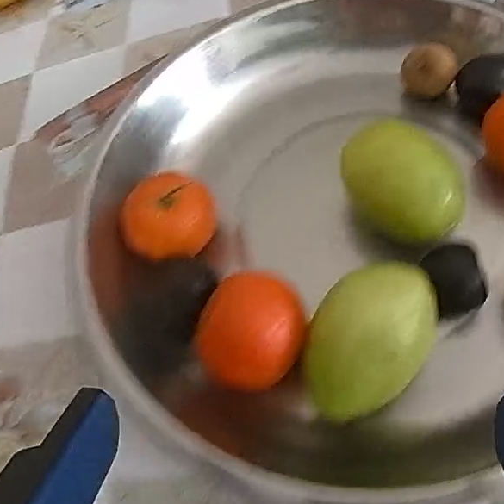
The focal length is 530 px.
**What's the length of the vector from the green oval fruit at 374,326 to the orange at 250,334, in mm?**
38 millimetres

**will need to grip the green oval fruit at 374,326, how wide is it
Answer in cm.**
3.7 centimetres

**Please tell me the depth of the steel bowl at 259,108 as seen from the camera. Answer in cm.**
24.8 centimetres

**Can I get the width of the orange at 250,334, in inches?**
1.3 inches

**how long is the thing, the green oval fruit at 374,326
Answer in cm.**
5.5 centimetres

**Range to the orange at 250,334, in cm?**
16.2 centimetres

